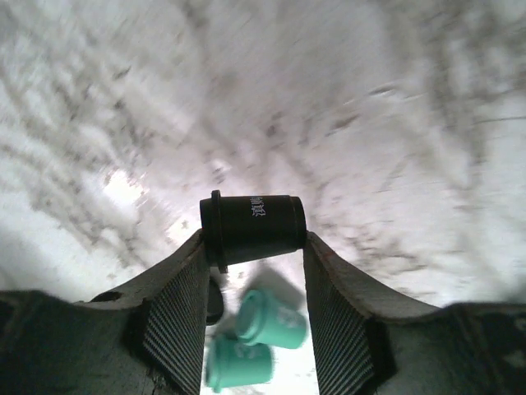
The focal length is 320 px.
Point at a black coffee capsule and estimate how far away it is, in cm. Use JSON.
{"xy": [255, 223], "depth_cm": 13.7}
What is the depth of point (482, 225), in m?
0.215
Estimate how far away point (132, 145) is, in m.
0.192
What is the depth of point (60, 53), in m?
0.176
